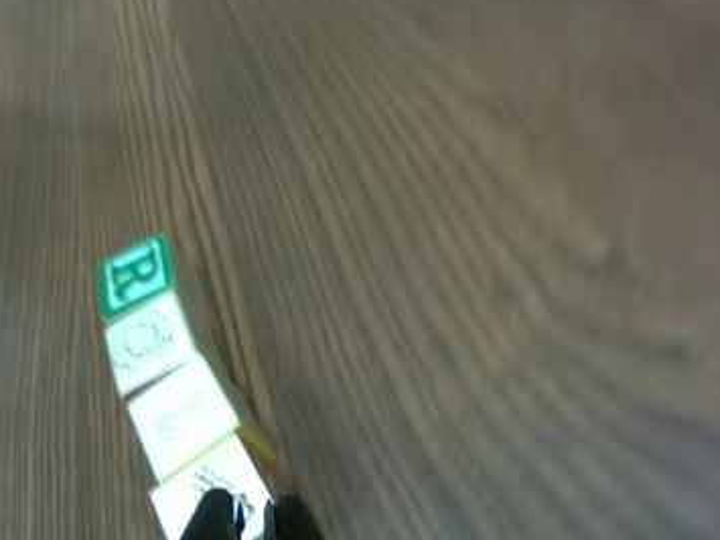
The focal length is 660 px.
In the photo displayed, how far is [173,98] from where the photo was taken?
0.344m

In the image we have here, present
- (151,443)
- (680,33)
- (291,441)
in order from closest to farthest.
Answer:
(151,443) < (291,441) < (680,33)

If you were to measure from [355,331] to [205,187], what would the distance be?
11.2 cm

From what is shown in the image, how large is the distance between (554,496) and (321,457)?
0.222 feet

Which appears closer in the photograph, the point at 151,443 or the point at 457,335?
the point at 151,443

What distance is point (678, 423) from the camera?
186 mm

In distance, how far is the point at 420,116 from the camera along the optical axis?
0.281m

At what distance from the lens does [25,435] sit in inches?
9.57

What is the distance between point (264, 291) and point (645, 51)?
0.170 m

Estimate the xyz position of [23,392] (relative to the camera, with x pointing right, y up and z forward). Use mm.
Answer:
(-140, -51, 256)

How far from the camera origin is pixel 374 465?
20.0 cm

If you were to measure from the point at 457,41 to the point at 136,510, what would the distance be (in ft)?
0.769

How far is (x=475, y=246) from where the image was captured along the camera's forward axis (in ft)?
0.774

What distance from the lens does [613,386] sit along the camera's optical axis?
196 millimetres

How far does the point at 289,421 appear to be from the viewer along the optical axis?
216 mm

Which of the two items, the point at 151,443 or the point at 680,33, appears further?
the point at 680,33

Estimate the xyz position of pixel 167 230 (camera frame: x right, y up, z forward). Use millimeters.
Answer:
(-86, 18, 286)
